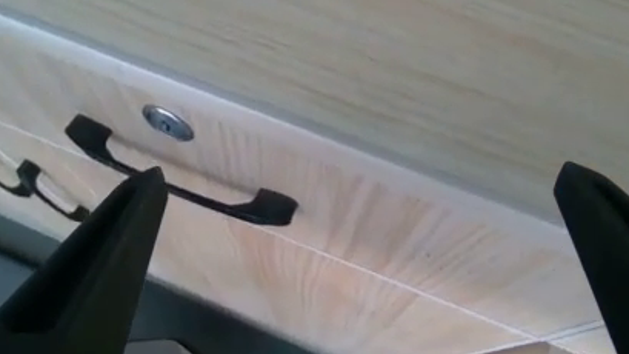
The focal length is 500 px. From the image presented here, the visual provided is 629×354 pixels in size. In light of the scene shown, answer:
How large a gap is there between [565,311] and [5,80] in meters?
0.298

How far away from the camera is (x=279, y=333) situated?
0.941 metres

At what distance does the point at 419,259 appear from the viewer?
0.252m

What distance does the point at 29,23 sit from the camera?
199 millimetres

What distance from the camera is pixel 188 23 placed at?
20.3 cm

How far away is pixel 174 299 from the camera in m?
1.040

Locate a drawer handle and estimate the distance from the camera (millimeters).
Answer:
(269,208), 246 millimeters

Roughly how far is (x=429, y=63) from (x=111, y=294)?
15.5 centimetres

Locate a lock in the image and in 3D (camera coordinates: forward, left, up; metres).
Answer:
(166,122), at (0.218, 0.063, 0.023)

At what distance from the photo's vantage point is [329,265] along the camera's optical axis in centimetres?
33.0

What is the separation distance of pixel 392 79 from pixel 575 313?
0.479ft

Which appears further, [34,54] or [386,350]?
[386,350]

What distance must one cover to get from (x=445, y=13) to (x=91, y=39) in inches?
5.63

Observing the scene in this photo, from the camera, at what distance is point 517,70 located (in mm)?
203

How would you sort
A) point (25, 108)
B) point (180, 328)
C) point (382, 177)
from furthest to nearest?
point (180, 328), point (25, 108), point (382, 177)

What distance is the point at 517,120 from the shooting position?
0.193m

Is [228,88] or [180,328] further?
[180,328]

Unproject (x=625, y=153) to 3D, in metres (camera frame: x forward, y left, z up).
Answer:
(0.190, -0.122, 0.009)

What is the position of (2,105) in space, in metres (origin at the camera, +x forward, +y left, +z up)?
(0.292, 0.178, 0.041)
